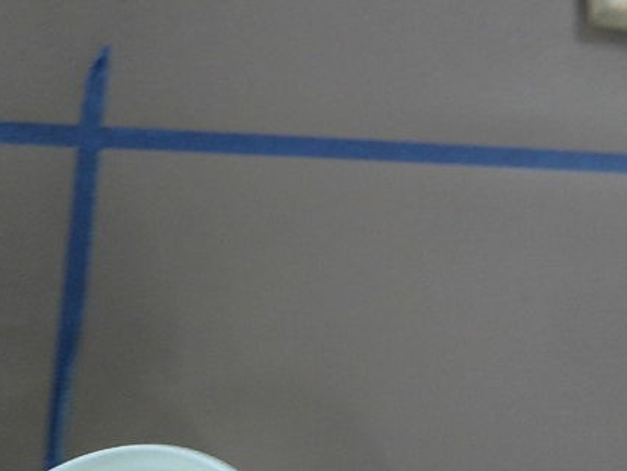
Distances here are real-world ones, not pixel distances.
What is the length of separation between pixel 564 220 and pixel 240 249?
0.169m

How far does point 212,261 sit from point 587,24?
24.1 cm

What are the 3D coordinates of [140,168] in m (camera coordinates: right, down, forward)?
(-0.079, -0.031, 0.321)

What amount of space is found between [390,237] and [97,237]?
13.6cm

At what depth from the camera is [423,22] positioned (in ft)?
1.176

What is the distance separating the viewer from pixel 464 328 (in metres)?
0.333

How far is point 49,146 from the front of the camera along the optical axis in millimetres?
315

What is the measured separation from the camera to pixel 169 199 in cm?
32.0

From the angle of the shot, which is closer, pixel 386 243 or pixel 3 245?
pixel 3 245

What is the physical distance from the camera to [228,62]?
1.109 ft

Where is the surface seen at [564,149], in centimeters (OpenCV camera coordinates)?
(13.3, -4.6, 35.9)

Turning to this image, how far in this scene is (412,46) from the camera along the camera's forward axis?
0.355 meters

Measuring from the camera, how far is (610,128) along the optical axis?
36.6cm

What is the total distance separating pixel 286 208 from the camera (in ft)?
1.080

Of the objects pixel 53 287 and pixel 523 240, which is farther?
pixel 523 240

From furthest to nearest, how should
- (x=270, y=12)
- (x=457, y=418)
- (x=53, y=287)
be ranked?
1. (x=270, y=12)
2. (x=457, y=418)
3. (x=53, y=287)

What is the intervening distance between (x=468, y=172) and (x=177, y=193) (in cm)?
14.5

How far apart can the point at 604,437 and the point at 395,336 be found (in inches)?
4.75

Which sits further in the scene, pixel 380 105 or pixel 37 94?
pixel 380 105

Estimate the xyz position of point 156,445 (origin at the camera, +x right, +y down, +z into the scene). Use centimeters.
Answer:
(-6.8, 9.1, 29.8)

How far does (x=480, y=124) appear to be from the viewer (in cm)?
35.4

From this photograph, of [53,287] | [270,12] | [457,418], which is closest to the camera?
[53,287]

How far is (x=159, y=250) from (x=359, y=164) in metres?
0.105
